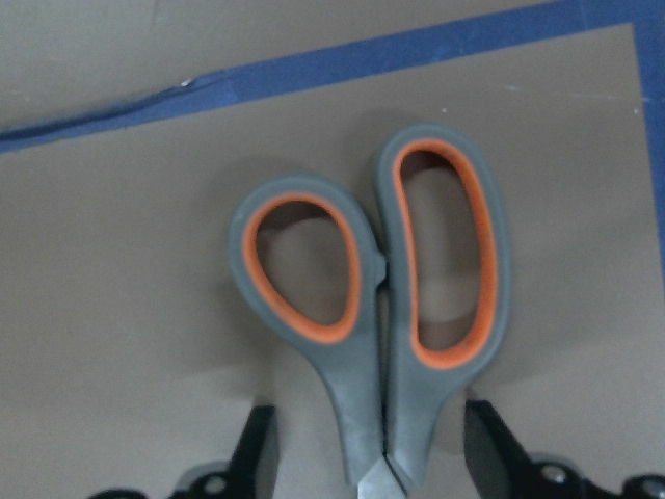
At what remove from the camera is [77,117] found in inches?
5.33

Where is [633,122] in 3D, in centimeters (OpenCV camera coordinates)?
(8.7, -3.7, 14.2)

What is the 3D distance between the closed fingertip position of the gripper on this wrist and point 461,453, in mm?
30

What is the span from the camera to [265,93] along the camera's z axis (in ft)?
0.448

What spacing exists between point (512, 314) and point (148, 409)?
0.115 metres

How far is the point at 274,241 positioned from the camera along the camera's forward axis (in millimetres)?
141

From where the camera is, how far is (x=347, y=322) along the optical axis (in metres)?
0.134

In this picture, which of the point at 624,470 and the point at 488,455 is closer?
the point at 488,455

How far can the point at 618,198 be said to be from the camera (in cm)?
14.4

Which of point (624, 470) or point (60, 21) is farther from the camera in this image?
point (624, 470)

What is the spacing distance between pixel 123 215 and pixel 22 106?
0.041 metres

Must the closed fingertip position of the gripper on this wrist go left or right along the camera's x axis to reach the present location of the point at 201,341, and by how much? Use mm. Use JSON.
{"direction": "left", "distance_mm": 52}

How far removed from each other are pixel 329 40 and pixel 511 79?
54 mm

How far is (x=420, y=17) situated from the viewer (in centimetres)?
13.6

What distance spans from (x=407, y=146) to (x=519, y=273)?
0.052m

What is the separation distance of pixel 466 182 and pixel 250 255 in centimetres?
6.5

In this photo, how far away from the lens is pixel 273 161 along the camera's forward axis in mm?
139

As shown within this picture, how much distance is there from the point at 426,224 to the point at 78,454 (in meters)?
0.127

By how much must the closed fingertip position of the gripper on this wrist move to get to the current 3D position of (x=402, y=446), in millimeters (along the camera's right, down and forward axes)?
(8, -1, -19)

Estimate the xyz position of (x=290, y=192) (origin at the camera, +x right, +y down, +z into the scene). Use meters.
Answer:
(-0.014, -0.015, 0.135)

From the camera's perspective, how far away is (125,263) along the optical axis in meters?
0.140

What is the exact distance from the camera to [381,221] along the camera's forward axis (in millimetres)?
138

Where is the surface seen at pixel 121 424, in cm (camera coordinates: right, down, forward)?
(-6.6, 5.4, 14.6)
